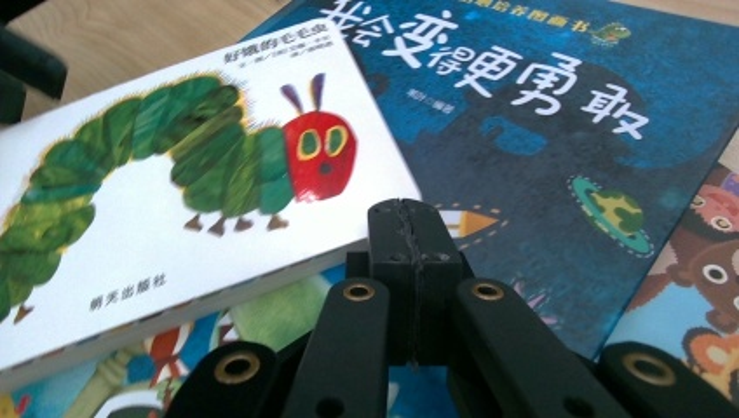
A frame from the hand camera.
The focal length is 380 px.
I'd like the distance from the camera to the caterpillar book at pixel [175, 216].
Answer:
13.2 cm
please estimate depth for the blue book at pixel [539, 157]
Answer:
13.1 cm
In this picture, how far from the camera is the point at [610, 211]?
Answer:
11.6 cm
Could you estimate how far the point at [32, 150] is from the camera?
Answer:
16.9 cm
